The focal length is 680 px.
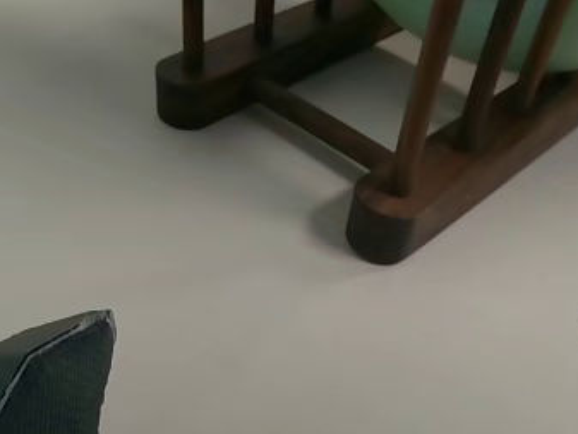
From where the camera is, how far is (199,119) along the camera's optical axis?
253mm

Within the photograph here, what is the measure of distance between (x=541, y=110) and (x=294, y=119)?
94 mm

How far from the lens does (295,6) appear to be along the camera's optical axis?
305mm

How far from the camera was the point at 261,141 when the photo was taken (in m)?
0.254

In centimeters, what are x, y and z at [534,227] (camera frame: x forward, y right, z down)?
(23.7, 8.6, 0.4)

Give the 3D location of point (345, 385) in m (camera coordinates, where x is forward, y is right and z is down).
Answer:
(0.174, 0.015, 0.044)

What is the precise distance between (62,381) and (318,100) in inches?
8.54

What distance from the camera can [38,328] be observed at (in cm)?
8.7

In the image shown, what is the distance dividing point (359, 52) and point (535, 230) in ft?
0.411

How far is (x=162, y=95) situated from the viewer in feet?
0.822

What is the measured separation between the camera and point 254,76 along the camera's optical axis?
0.266m

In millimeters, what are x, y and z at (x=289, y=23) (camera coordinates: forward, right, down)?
(291, 0, -81)

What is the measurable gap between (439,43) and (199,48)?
10.1cm

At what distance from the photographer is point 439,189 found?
21.6 centimetres

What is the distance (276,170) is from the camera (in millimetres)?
243

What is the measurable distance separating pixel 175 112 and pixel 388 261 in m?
0.097

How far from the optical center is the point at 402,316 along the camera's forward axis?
196 mm

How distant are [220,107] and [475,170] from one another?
9.6cm

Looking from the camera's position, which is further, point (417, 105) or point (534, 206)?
point (534, 206)
